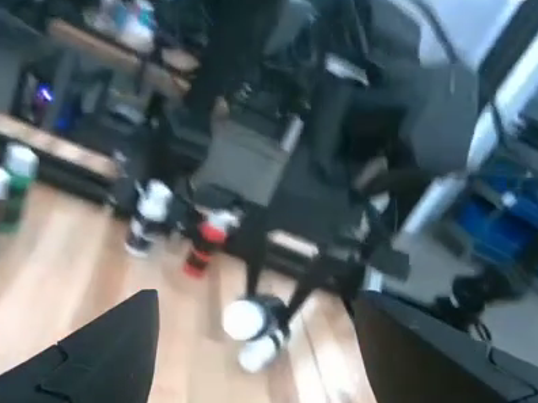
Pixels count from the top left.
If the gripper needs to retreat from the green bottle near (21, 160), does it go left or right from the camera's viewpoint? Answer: right
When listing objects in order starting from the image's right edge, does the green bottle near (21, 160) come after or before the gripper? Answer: after
